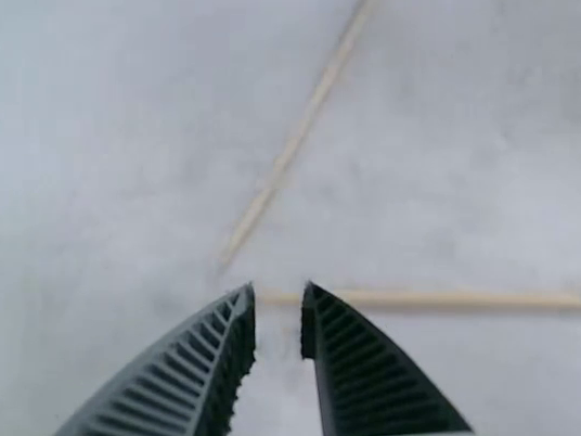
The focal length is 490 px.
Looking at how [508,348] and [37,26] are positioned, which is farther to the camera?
[37,26]

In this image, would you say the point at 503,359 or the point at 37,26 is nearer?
the point at 503,359

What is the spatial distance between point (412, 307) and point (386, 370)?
6.1cm

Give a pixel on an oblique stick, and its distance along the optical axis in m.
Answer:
[309, 110], 0.176 m

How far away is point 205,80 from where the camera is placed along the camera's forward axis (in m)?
0.183

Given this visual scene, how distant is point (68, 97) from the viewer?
190 mm

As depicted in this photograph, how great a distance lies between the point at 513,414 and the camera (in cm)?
15.2

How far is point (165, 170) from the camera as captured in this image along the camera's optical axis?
0.585 ft

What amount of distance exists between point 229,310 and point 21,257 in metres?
0.101

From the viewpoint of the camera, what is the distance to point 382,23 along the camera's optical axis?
178mm

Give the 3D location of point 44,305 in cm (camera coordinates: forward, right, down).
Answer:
(17.4, -8.7, 3.1)

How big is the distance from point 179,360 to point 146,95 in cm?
11.7

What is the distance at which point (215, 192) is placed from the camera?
174 millimetres

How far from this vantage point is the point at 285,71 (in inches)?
7.08

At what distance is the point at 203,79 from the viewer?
0.602 feet

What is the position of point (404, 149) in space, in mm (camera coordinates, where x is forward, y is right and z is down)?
(170, 39, -24)
